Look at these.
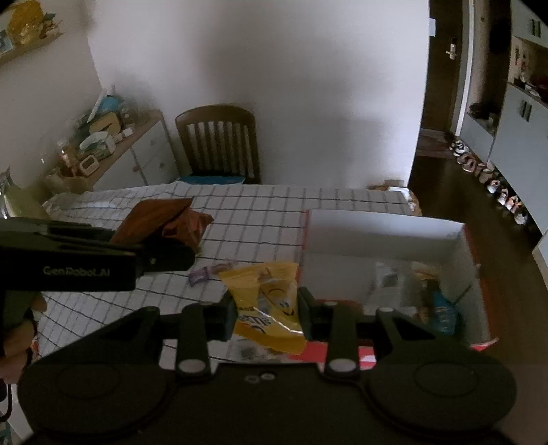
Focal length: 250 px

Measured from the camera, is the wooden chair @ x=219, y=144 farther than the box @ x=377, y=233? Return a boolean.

True

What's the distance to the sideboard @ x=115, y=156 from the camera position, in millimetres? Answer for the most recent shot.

I'd say 878 mm.

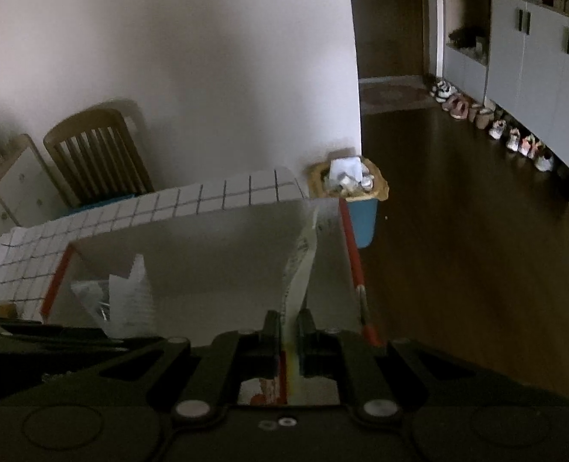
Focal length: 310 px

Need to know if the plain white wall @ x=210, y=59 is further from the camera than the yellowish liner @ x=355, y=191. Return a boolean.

False

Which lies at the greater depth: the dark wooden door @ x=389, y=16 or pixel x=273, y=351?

The dark wooden door @ x=389, y=16, by depth.

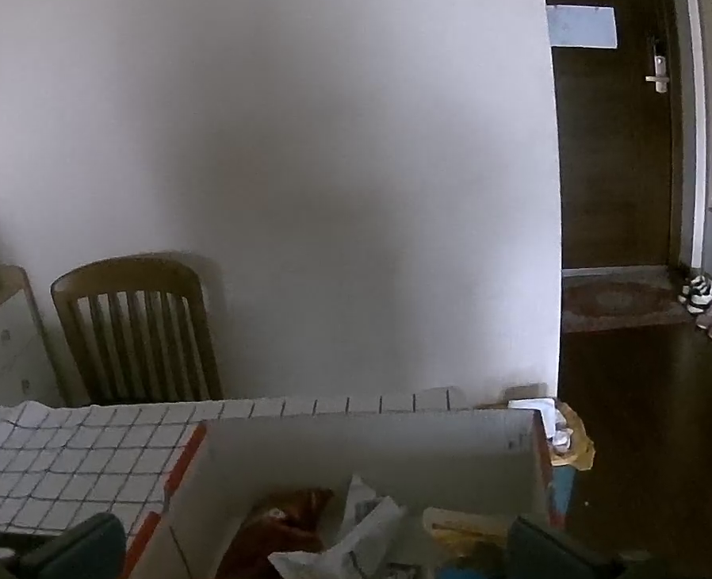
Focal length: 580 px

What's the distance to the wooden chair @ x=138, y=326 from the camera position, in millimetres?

The wooden chair @ x=138, y=326 sits about 1348 mm away.

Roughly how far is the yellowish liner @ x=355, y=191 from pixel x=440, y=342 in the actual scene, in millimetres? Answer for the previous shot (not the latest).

Roughly 609 mm.

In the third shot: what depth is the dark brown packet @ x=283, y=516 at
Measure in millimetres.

Approximately 427 mm.

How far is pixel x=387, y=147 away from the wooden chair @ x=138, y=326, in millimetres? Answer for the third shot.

Roughly 710 mm in a straight line.

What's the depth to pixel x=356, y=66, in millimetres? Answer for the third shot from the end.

About 858 mm.

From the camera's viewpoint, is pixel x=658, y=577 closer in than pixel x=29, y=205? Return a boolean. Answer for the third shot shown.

True

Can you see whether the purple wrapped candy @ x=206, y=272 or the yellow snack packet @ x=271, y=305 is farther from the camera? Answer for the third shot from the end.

The purple wrapped candy, I'd say.

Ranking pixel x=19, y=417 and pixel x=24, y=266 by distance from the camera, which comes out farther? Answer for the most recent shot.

Pixel x=24, y=266 sits farther back.

